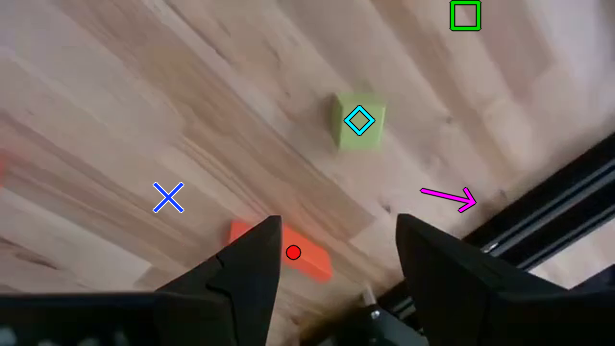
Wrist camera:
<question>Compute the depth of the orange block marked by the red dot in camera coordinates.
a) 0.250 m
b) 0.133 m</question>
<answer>a</answer>
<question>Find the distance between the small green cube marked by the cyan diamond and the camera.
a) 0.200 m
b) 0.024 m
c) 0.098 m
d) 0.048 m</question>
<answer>a</answer>
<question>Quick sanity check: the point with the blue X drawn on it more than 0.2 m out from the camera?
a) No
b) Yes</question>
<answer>b</answer>
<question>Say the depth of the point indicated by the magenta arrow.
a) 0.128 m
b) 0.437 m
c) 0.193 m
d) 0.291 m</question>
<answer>d</answer>
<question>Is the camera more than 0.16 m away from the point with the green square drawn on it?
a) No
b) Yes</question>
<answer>b</answer>
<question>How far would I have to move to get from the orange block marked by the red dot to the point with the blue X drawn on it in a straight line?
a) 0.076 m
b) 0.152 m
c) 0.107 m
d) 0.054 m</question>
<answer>c</answer>
